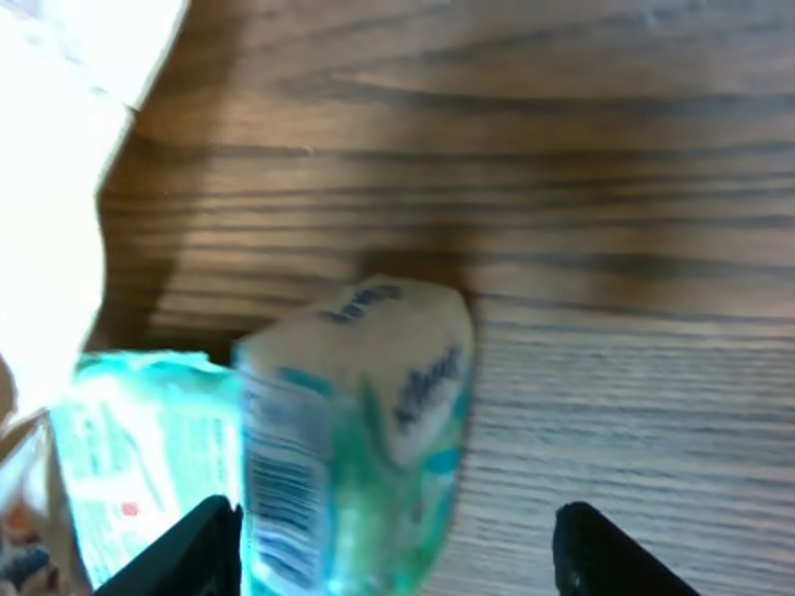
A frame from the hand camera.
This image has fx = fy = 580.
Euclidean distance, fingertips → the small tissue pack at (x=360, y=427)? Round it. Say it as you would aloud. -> Two centimetres.
